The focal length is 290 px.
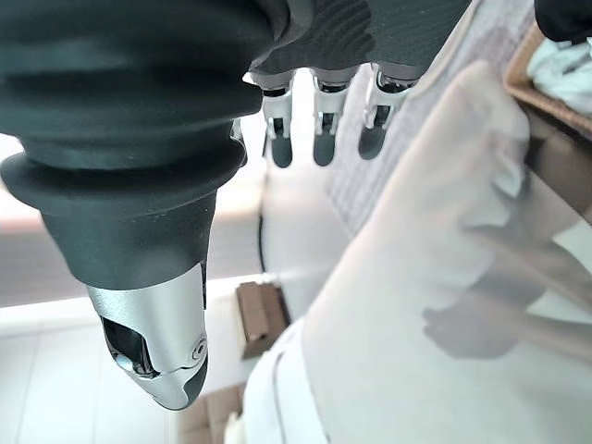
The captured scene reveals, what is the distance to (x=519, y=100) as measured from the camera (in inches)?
18.20

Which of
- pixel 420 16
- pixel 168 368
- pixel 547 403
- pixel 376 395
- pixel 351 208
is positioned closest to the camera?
pixel 420 16

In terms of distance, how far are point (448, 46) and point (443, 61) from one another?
0.035 m

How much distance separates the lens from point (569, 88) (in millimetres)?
400

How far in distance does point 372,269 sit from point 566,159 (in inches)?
12.13

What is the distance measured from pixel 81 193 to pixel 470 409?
0.443 m

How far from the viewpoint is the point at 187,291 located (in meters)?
0.112

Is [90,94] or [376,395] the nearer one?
[90,94]

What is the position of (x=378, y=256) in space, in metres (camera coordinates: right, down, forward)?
(0.159, 0.037, 0.495)

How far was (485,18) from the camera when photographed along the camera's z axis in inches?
27.39

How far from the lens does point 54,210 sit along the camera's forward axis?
7.1 cm

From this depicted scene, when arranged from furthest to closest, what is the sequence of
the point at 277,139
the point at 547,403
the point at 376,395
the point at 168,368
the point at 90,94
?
the point at 376,395
the point at 547,403
the point at 277,139
the point at 168,368
the point at 90,94

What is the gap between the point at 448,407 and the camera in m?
0.370

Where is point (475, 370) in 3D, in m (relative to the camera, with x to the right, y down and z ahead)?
(0.226, 0.161, 0.348)

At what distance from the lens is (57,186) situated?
0.223 feet

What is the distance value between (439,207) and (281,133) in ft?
1.071

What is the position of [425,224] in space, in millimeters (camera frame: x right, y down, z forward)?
(210, -16, 440)

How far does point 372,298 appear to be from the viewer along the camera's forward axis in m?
0.501

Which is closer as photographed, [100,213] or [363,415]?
[100,213]

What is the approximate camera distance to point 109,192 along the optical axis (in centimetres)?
6.9

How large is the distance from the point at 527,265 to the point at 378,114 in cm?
36.8

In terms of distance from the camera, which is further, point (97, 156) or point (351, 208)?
point (351, 208)

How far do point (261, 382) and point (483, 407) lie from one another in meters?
0.955
